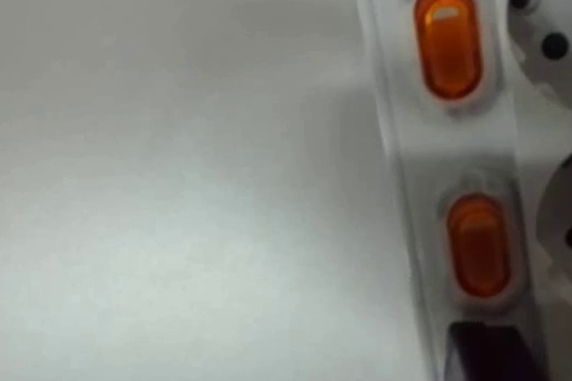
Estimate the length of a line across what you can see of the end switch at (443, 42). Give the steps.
Actual size ≈ 1.2 cm
Edge pixels: (417, 46), (480, 37)
Apparent size = √((480 - 417)² + (46 - 37)²) = 64 px
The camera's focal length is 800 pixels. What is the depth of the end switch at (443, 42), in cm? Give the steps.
Depth = focal length · actual size / apparent size = 800 · 1.2 / 64 = 15.0 cm
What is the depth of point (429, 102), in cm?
16.2
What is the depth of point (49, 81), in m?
0.203
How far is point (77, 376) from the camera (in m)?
0.229
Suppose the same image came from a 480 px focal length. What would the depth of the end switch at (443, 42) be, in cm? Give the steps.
Depth = focal length · actual size / apparent size = 480 · 1.2 / 64 = 9.0 cm
